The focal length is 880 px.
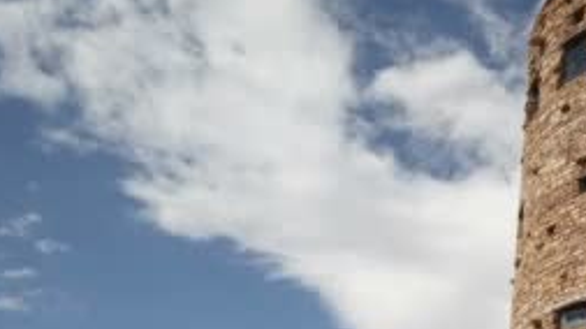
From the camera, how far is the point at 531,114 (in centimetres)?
2363

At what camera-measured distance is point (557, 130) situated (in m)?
21.5

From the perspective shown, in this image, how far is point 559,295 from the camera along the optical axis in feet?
64.0

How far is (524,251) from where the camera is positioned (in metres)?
21.8

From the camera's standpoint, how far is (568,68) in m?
22.1

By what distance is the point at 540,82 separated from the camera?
23.2 m

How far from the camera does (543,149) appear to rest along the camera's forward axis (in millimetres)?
21900

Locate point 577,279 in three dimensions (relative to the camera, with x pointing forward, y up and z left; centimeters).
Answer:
(1921, -257, -642)

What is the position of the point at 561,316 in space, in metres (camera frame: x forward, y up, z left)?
(19.33, -3.43, -6.09)

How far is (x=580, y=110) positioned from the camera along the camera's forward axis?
21037 mm

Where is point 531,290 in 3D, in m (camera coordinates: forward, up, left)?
(20.63, -3.02, -5.74)

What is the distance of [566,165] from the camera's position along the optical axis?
2077cm

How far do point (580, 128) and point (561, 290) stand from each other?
13.3 ft
